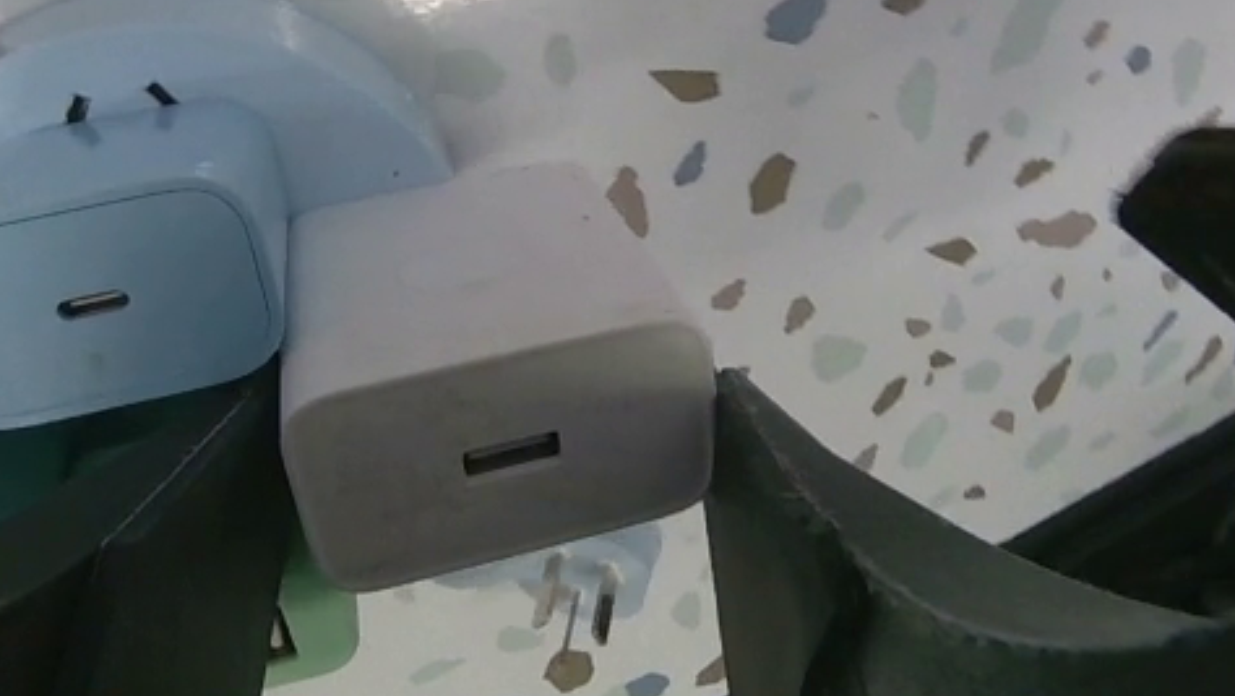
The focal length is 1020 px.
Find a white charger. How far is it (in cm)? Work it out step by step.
Pixel: (488, 366)
Opposite edges: (281, 417), (688, 313)
Size in pixels = √((688 - 281)² + (417 - 313)²) = 420 px
Actual size ≈ 5.0 cm
Depth = focal length · actual size / size in pixels = 1020 · 5.0 / 420 = 12.1 cm
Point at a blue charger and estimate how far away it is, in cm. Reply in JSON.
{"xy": [84, 290], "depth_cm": 12.2}
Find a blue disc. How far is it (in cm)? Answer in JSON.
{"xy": [227, 53], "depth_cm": 15.5}
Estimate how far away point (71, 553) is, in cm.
8.0
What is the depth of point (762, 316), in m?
0.27
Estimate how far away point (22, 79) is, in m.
0.15
